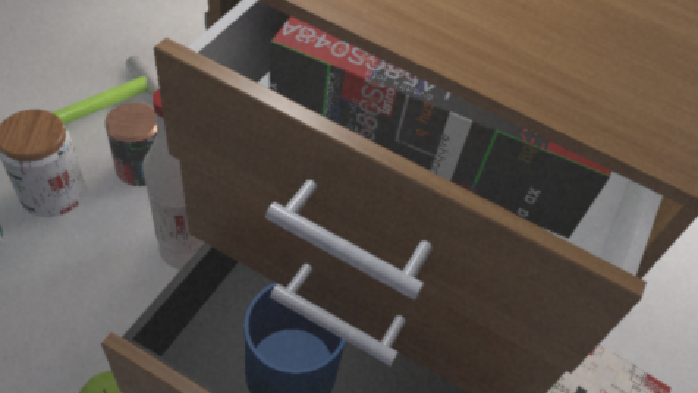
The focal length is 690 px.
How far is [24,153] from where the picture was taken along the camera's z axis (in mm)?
887

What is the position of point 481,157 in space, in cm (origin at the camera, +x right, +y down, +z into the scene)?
(9.0, -2.6, 46.2)

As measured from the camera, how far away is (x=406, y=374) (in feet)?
2.150

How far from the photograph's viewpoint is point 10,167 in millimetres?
907

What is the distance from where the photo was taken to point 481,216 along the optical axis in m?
0.366

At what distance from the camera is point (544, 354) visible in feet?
1.394

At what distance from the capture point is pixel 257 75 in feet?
1.754

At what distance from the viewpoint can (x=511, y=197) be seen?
1.568 ft

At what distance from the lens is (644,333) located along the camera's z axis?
3.236 feet
